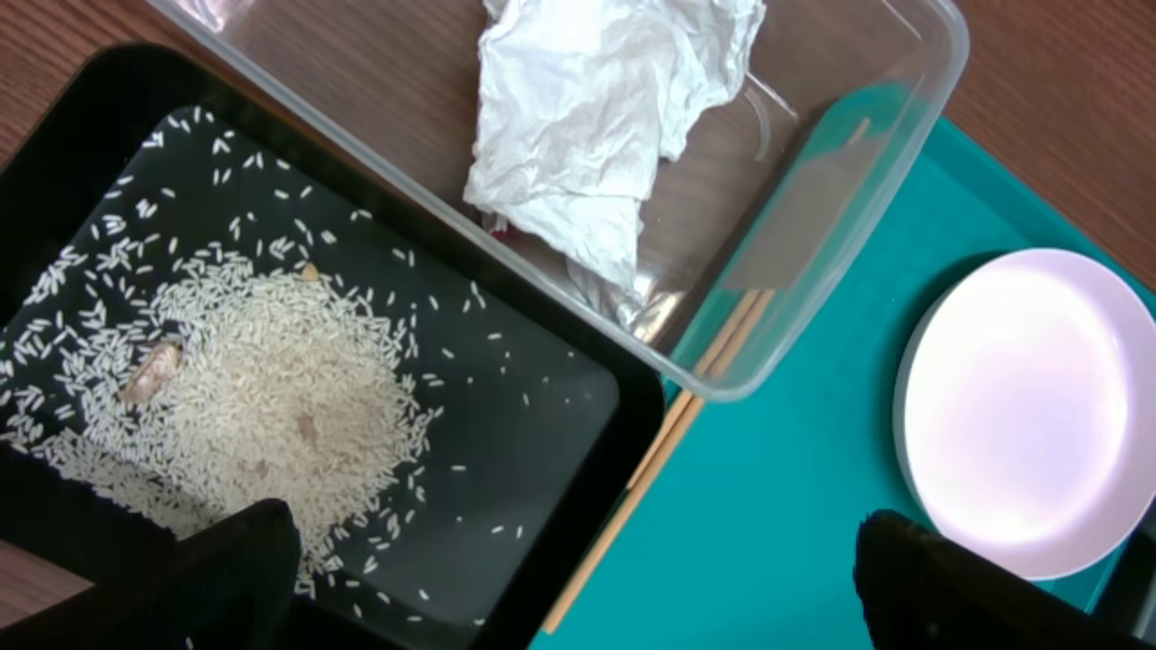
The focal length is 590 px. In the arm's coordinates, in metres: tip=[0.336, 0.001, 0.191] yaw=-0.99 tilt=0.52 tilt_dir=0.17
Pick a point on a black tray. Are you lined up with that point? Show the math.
Black tray: pixel (551, 452)
Going straight down, the gripper lands at: (493, 401)
Gap right in the image ≈ 0.029 m
Gap up in the image ≈ -0.025 m
Image right, in the arm's axes = (cos(yaw), sin(yaw)) = (cos(-0.99), sin(-0.99)) = (0.549, -0.836)
Image up, in the arm's axes = (-sin(yaw), cos(yaw)) = (0.836, 0.549)
Move = gap right · image right + gap up · image up = 0.029 · (0.549, -0.836) + (-0.025) · (0.836, 0.549) = (-0.005, -0.038) m
Goal = tip + move = (0.336, 0.001) + (-0.005, -0.038) = (0.331, -0.037) m
Length of the move = √((-0.005)² + (-0.038)²) = 0.038 m
Lined up (within 0.02 m)? 0.038 ≥ 0.02, so no
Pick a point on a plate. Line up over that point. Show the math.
Plate: pixel (1025, 389)
Going straight down, the gripper lands at: (493, 401)
Gap right in the image ≈ 0.309 m
Gap up in the image ≈ 0.003 m
Image right, in the arm's axes = (cos(yaw), sin(yaw)) = (cos(-0.99), sin(-0.99)) = (0.549, -0.836)
Image up, in the arm's axes = (-sin(yaw), cos(yaw)) = (0.836, 0.549)
Move = gap right · image right + gap up · image up = 0.309 · (0.549, -0.836) + 0.003 · (0.836, 0.549) = (0.172, -0.257) m
Goal = tip + move = (0.336, 0.001) + (0.172, -0.257) = (0.508, -0.256) m
Length of the move = √(0.172² + (-0.257)²) = 0.309 m
Lined up already (within 0.02 m)? 0.309 ≥ 0.02, so no
